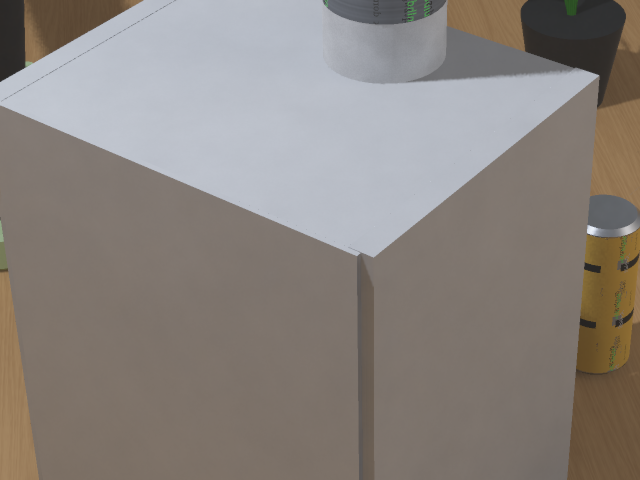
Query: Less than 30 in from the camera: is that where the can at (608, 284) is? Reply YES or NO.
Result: NO
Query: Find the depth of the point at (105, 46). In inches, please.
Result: around 44.1 in
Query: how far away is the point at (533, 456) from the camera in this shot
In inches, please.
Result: around 47.3 in
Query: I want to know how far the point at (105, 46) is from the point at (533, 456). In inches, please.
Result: around 15.4 in
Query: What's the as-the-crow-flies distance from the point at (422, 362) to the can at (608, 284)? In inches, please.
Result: around 12.9 in
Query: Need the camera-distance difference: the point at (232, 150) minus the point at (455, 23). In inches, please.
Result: around -31.6 in
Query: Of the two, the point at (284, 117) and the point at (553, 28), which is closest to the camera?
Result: the point at (284, 117)
